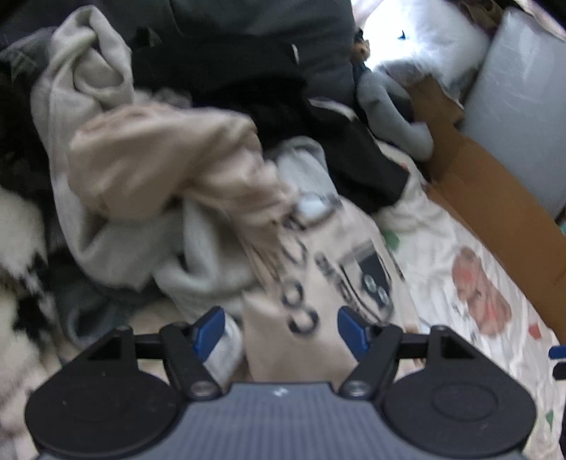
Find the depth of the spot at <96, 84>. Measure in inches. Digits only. 7.3
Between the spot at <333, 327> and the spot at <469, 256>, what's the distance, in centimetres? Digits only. 49.8
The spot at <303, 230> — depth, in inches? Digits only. 8.6
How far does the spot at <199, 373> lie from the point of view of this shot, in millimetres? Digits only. 65
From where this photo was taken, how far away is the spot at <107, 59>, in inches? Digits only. 7.1
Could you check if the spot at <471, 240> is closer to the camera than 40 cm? no
